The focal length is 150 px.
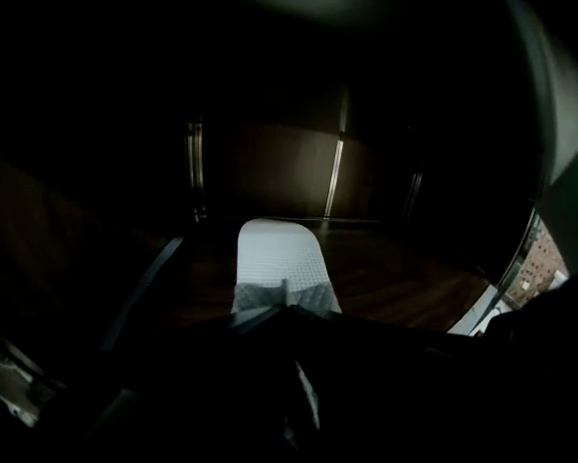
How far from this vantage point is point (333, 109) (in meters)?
0.311

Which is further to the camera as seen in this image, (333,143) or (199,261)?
(333,143)

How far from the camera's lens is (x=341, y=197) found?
1.395 ft

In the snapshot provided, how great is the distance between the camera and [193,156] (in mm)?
294

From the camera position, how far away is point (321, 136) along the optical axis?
0.340 meters

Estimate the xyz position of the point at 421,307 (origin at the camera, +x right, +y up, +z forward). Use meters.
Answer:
(0.174, -0.099, 0.146)

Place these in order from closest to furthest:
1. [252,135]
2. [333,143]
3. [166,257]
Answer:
[166,257]
[252,135]
[333,143]

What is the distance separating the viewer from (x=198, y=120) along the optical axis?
0.870 feet

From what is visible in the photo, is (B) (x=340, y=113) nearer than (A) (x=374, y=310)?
No

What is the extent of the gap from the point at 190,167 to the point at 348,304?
403 mm

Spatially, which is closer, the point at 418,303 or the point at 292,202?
the point at 418,303

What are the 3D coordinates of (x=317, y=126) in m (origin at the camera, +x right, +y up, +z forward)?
(0.071, 0.260, 0.327)

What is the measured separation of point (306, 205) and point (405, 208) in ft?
1.364

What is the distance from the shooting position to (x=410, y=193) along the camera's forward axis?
1.560 ft

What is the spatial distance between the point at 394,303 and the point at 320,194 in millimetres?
321

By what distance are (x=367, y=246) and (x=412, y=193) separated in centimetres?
39.8

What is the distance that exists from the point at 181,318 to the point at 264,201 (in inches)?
12.46

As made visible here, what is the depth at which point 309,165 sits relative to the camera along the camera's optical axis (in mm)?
368

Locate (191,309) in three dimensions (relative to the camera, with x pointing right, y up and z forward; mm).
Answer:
(-101, -80, 129)

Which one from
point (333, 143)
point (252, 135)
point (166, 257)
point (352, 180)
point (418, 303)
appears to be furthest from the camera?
point (352, 180)

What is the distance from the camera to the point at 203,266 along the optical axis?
19.3 cm

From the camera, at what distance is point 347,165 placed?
387 mm

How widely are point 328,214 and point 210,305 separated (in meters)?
0.388
